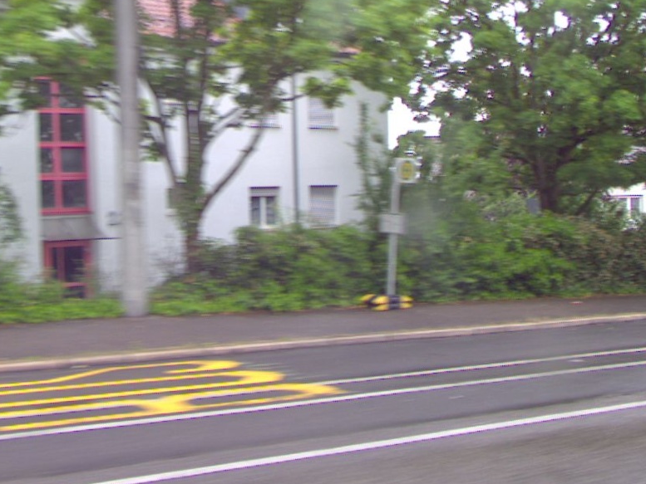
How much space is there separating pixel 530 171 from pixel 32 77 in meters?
13.3

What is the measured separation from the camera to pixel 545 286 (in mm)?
18052

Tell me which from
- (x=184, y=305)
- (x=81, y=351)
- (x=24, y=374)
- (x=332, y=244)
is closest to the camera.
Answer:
(x=24, y=374)

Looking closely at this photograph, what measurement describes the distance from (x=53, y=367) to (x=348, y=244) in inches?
289

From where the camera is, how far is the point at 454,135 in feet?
59.0

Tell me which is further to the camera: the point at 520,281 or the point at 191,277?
the point at 520,281

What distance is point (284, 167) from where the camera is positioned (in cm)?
2245

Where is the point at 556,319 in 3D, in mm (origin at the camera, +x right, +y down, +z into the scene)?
(3707, 1213, 14312)

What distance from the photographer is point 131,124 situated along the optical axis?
1147cm

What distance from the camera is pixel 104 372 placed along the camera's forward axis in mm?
8076

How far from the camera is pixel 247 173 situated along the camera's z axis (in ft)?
70.9

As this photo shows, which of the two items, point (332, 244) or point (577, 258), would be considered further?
point (577, 258)

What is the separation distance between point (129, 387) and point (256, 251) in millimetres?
6274

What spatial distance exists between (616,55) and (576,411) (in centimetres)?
1192

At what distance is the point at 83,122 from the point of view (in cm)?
1908

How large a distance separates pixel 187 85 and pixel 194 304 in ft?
11.1

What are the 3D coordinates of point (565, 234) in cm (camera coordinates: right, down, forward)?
(484, -15, 1803)

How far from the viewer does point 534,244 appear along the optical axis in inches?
680

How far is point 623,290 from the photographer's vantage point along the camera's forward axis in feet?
60.2

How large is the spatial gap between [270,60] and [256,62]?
5.13 ft

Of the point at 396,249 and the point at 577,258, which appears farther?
the point at 577,258

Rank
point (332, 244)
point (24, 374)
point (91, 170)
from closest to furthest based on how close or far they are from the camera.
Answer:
point (24, 374) < point (332, 244) < point (91, 170)

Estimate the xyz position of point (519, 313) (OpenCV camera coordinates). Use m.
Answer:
(3.04, 1.10, 13.93)
